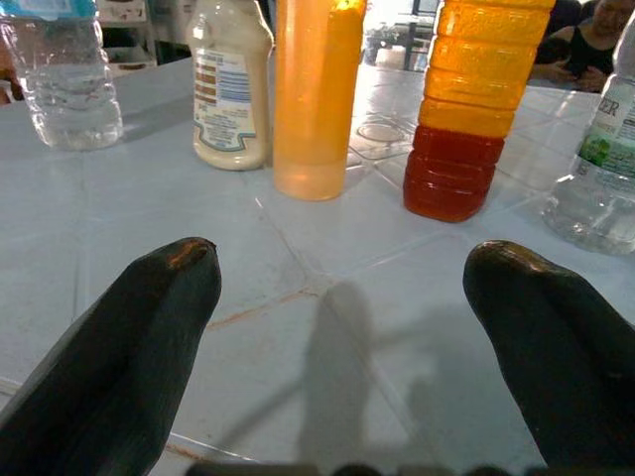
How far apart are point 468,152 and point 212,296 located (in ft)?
0.638

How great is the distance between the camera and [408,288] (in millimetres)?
207

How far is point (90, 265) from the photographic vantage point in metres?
0.201

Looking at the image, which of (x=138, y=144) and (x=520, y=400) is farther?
(x=138, y=144)

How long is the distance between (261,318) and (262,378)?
0.104 feet

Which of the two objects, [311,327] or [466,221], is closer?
[311,327]

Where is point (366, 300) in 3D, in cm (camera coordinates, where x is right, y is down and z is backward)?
(2.2, 3.1, -19.6)

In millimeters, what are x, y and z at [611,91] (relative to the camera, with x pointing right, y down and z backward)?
(166, -83, -230)

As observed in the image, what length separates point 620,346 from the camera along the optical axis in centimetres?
6.1

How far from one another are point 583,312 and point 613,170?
0.215 m

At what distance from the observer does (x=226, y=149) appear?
28.9 cm

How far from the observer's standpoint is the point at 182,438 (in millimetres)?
133

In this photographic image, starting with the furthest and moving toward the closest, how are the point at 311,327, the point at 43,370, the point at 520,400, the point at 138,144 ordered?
the point at 138,144 > the point at 311,327 > the point at 520,400 > the point at 43,370

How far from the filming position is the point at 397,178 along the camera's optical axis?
1.060 feet

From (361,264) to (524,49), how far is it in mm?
139

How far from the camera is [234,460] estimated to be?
129mm

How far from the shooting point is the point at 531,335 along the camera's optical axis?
7.8cm

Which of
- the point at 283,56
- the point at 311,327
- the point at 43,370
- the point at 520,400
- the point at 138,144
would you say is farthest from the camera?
the point at 138,144

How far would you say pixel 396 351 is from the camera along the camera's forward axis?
171 millimetres

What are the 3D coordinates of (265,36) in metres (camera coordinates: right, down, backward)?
(-0.035, -0.128, -0.257)

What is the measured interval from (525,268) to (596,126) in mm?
213

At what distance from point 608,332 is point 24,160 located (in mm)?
357
